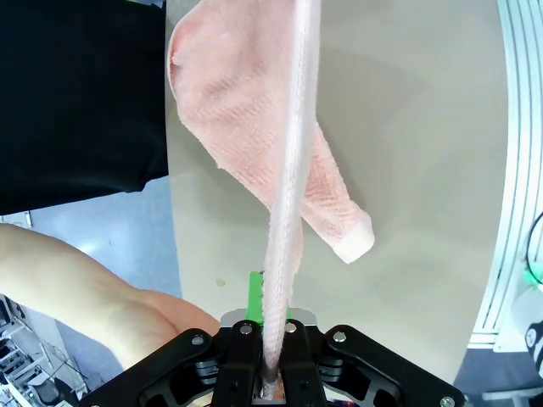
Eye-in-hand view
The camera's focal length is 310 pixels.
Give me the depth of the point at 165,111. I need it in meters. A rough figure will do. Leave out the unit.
0.56
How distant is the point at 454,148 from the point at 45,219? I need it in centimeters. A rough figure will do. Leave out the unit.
301
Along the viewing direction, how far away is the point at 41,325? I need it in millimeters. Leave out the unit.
2864
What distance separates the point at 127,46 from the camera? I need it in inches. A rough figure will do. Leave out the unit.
18
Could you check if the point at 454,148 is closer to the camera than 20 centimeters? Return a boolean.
False
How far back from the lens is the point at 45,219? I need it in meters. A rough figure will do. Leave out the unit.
2.29
